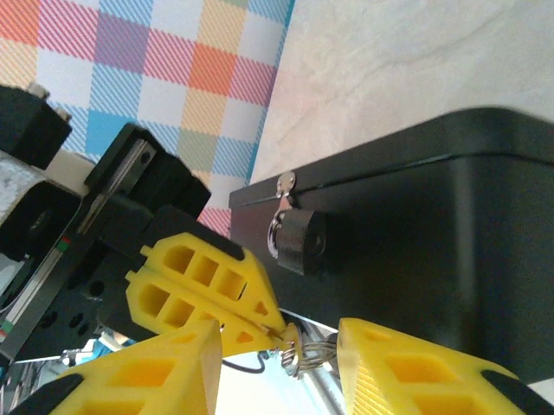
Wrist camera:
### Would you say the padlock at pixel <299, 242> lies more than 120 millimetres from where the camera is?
Yes

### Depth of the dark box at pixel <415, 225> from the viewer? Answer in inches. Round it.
5 inches

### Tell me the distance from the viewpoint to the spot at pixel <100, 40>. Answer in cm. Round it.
62 centimetres

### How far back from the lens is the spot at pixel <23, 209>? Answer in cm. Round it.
9 centimetres

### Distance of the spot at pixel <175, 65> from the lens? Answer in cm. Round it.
68 centimetres

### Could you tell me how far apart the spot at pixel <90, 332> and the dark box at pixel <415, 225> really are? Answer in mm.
146 millimetres

